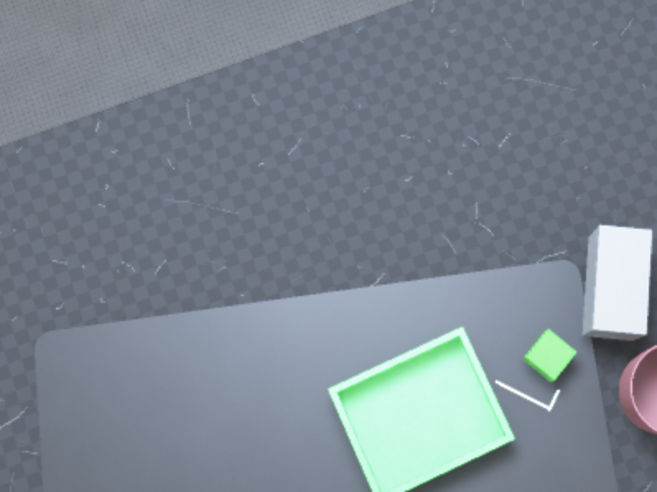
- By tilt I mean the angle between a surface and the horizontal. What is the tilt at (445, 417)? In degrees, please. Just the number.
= 0
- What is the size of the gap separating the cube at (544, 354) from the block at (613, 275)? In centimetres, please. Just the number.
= 1.8
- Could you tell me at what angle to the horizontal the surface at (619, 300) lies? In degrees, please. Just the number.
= 0
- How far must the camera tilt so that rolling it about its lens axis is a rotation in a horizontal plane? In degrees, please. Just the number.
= 10
